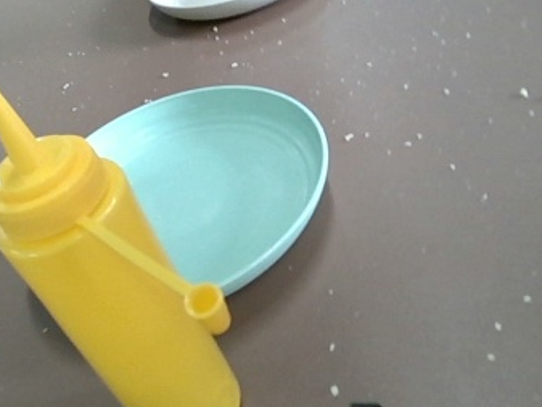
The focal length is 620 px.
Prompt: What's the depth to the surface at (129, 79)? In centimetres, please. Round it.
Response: Close to 54 centimetres.

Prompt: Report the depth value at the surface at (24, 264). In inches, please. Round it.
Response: Depth: 7 inches.

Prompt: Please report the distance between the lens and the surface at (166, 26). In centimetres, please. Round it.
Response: The depth is 60 centimetres.

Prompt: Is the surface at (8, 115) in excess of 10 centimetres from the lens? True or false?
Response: True

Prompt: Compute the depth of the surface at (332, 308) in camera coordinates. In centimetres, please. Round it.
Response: About 31 centimetres.

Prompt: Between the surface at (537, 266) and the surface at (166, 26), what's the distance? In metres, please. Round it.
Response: About 0.43 metres apart.

